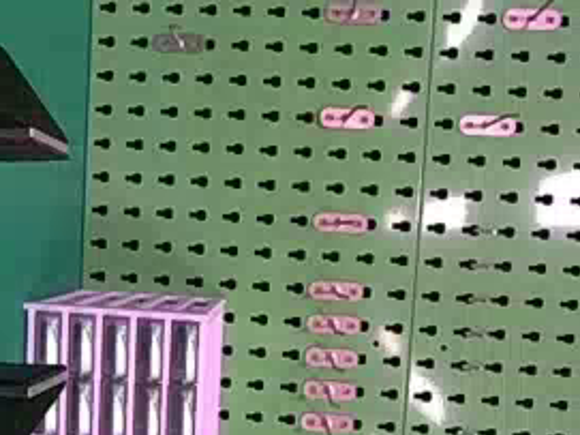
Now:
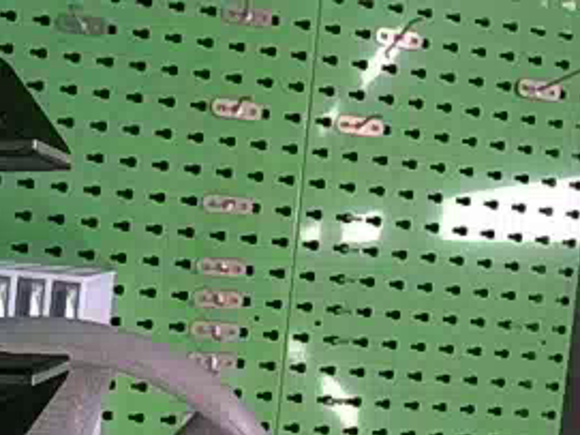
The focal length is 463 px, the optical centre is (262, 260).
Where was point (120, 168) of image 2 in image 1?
[225, 190]
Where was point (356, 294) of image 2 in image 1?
[487, 315]
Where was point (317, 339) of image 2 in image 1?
[444, 365]
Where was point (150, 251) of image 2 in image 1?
[260, 276]
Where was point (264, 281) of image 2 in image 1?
[383, 304]
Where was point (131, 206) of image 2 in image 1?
[238, 230]
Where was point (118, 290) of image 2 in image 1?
[229, 318]
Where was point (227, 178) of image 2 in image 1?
[339, 194]
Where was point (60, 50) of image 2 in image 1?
[159, 72]
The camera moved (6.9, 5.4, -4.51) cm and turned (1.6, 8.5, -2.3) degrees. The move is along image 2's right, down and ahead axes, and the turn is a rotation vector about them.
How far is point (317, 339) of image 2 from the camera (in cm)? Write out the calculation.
Same point in image 1: (444, 365)
Lens distortion: small
Without the rotation = (444, 365) rotated by (-1.6, -8.5, 2.3) degrees = (365, 379)
Disparity in x = 365 - 317 = 48 px
Pixels from centre = 365 - 262 = 103 px
Depth = (focal length * move right - pixels from centre * move ahead) / disparity = (463 * 6.9 - 103 * (-4.51)) / 48 = (3194.7 - (-464.53)) / 48 = 3659.23 / 48 = 76.2 cm
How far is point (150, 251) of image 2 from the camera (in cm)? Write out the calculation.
Same point in image 1: (260, 276)
Lens distortion: small
Without the rotation = (260, 276) rotated by (-1.6, -8.5, 2.3) degrees = (190, 288)
Disparity in x = 190 - 150 = 40 px
Pixels from centre = 190 - 262 = -72 px
Depth = (focal length * move right - pixels from centre * move ahead) / disparity = (463 * 6.9 - (-72) * (-4.51)) / 40 = (3194.7 - 324.72) / 40 = 2869.98 / 40 = 71.7 cm
